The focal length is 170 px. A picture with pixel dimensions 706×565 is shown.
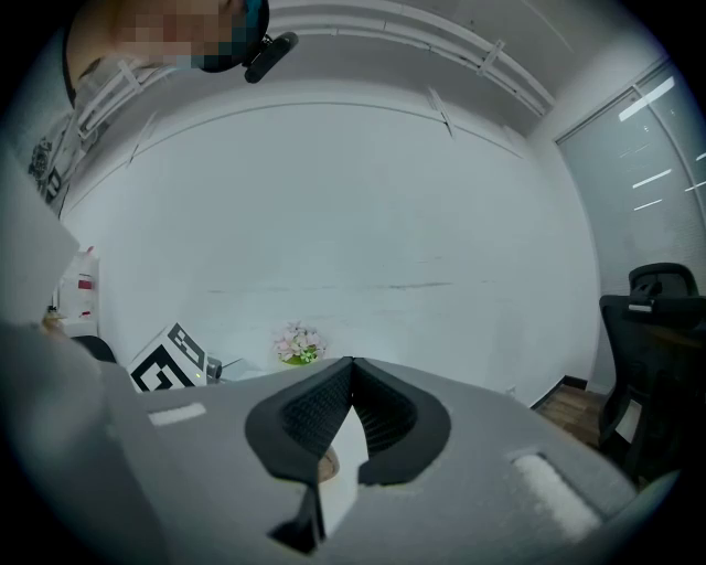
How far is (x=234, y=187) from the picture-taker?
587mm

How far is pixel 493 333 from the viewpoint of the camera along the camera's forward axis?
0.659m

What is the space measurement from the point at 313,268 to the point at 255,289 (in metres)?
0.235

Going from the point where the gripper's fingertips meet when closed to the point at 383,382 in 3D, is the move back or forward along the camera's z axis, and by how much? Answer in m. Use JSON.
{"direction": "back", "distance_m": 0.029}

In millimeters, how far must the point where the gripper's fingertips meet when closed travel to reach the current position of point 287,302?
528

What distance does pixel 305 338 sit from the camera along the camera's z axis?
0.490 m

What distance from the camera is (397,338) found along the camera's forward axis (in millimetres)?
610

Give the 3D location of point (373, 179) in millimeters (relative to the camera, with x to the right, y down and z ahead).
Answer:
(86, -435, 662)

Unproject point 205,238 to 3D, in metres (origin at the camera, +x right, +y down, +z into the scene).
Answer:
(-0.622, -0.169, 0.556)

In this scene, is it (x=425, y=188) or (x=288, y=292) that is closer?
(x=288, y=292)

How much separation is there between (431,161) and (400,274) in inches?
24.91

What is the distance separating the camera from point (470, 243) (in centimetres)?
68.8

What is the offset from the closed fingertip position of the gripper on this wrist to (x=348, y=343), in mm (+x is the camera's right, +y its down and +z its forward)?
(-13, 185, 483)

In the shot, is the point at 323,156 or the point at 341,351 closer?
the point at 341,351

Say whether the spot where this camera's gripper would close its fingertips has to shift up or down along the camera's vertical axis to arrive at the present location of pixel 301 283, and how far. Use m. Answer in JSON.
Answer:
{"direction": "up", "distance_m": 0.039}

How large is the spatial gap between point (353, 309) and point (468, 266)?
0.556 m

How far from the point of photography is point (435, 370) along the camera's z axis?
2.001 ft

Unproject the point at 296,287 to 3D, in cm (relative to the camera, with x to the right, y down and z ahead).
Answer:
(-20.9, 3.1, 58.8)

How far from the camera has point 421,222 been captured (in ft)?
2.192

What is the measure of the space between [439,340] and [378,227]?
52.7 centimetres

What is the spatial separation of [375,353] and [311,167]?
32.04 inches

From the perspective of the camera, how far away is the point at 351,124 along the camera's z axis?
0.680 m

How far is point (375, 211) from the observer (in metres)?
0.649

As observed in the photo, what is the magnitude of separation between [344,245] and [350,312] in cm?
25.3

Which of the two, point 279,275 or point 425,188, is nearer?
point 279,275
